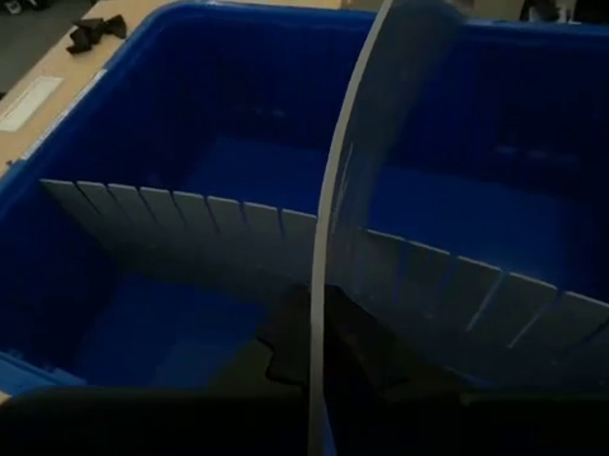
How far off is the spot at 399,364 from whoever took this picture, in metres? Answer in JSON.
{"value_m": 0.065}

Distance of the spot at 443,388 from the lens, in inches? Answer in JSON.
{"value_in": 2.3}

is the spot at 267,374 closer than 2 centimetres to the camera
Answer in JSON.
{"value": false}

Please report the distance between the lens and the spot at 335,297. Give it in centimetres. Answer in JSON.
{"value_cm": 9.6}

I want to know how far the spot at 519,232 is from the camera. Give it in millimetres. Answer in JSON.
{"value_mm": 492}

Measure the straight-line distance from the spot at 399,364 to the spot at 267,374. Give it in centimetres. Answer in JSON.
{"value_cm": 2.1}

